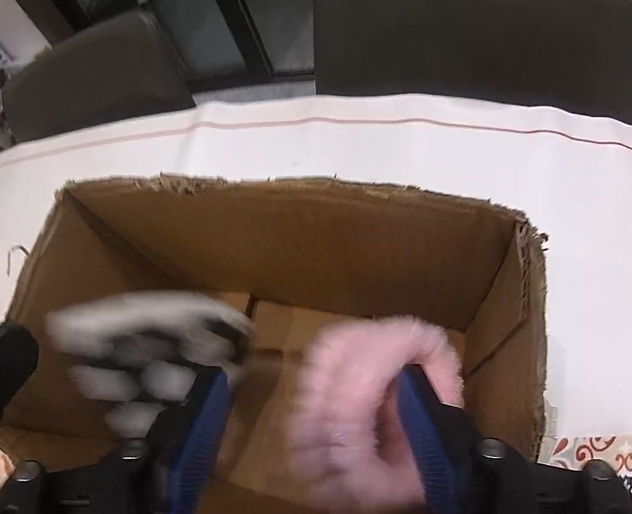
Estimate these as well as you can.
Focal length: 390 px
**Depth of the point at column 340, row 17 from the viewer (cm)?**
Approximately 35.4 centimeters.

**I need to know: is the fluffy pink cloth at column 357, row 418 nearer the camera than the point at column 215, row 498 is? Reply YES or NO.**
YES

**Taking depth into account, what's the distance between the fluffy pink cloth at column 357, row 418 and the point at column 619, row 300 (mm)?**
It's about 231 millimeters.

